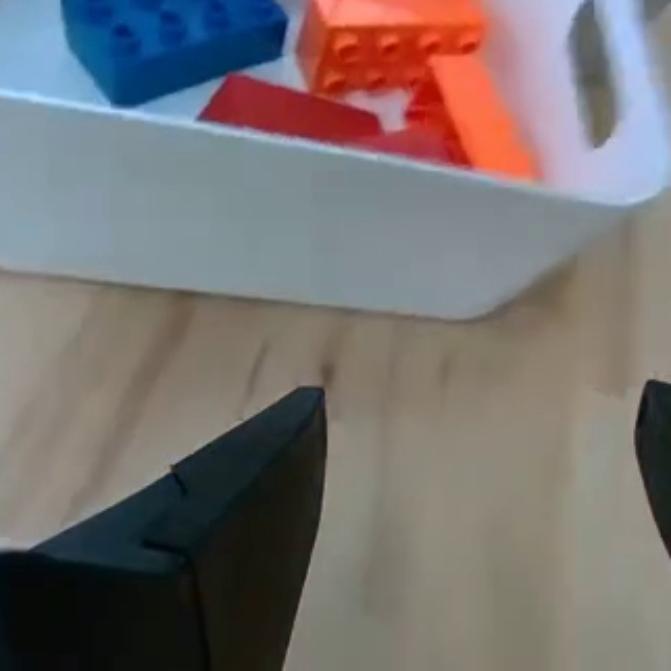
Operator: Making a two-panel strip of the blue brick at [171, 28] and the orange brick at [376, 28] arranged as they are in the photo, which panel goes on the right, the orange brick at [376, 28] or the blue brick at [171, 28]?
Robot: the orange brick
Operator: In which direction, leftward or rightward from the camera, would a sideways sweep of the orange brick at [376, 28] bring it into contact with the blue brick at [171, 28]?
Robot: leftward
